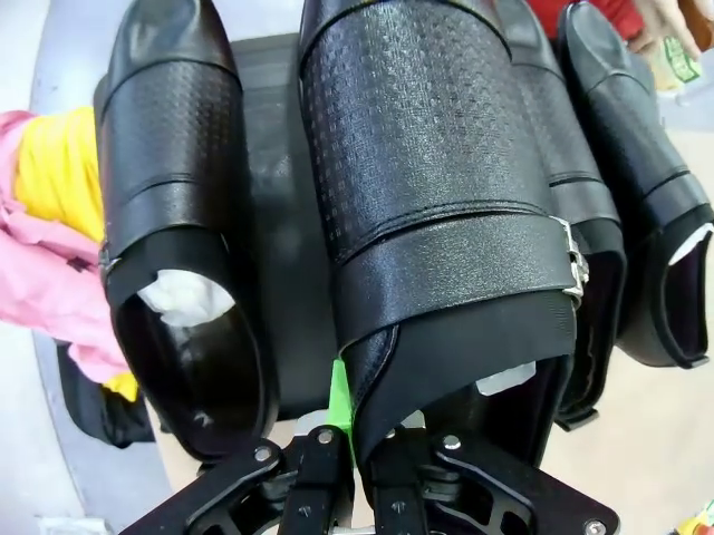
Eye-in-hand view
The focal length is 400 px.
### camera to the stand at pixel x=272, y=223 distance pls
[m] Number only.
0.242

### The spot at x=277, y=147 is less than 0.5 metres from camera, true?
yes

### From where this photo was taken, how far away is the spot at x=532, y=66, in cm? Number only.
19.9

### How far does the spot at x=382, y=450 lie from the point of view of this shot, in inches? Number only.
4.0

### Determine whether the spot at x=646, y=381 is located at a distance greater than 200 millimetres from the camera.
yes

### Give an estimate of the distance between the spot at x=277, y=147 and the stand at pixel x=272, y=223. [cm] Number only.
4.6

